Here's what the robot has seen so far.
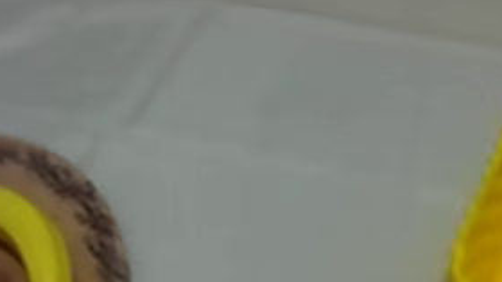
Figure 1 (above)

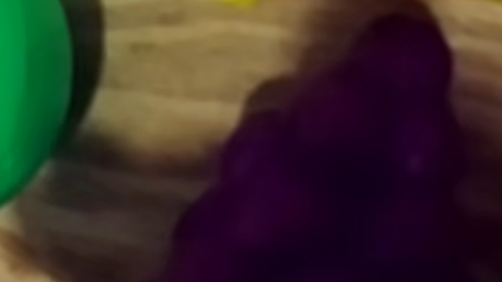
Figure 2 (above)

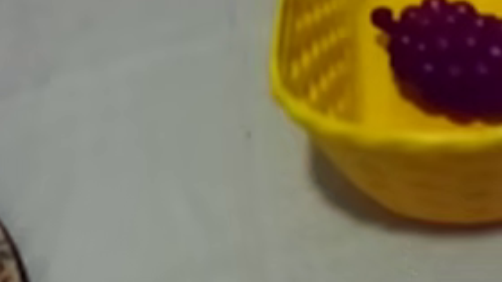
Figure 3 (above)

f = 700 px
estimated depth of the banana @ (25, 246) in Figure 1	16.7 in
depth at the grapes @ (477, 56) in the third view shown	14.3 in
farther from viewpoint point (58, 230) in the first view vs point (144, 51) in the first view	point (144, 51) in the first view
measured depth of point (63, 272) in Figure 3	16.1 in
